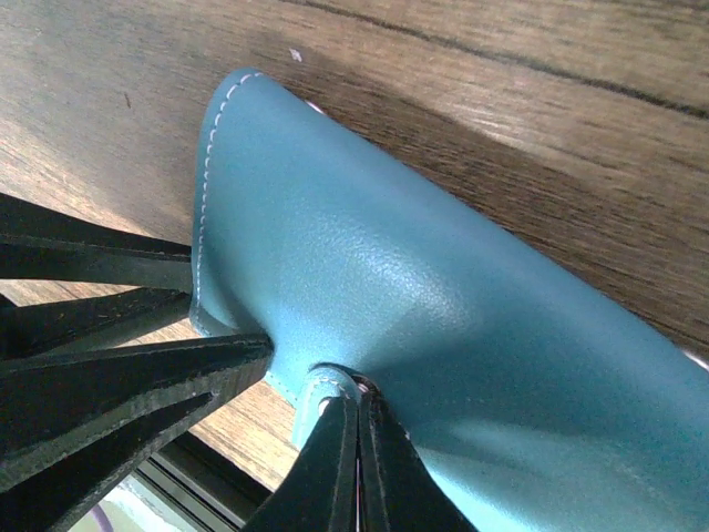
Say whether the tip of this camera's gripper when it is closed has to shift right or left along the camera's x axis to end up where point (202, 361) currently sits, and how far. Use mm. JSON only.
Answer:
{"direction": "left", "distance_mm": 32}

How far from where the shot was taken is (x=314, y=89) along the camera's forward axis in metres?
0.07

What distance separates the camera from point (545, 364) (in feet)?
0.22

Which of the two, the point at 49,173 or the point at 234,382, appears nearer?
the point at 234,382

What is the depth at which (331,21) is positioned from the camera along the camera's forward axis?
0.220ft

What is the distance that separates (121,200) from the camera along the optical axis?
12.0 cm

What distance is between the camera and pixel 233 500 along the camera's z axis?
200 millimetres

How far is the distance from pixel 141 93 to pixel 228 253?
0.04 meters

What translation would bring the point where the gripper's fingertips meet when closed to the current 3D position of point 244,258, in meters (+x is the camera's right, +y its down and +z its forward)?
(-0.026, -0.036, 0.004)

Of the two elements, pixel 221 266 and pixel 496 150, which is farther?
pixel 221 266

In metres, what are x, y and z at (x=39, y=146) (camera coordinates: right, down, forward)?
(-0.095, -0.036, 0.129)

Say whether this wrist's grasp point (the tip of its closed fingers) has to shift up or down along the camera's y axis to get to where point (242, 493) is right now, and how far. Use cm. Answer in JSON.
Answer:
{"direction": "down", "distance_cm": 7.2}

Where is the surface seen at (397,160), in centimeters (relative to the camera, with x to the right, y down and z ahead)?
(0.8, -1.8, 7.4)

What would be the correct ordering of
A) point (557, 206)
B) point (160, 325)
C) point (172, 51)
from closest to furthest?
1. point (557, 206)
2. point (172, 51)
3. point (160, 325)

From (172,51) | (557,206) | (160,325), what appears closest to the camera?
(557,206)

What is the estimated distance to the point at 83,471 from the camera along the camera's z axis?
0.09m

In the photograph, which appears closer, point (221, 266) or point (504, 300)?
point (504, 300)

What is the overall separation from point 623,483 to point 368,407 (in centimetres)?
4.4

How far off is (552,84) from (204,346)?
0.08m

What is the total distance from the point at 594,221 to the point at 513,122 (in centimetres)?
1.8

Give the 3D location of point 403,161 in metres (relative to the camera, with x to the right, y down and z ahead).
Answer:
(0.009, -0.018, 0.073)

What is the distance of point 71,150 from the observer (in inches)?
4.77

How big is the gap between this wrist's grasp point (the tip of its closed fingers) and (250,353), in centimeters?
2.9

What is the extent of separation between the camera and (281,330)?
0.340ft

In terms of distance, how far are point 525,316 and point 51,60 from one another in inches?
4.88

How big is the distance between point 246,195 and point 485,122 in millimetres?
49

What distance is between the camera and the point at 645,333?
6.2 centimetres
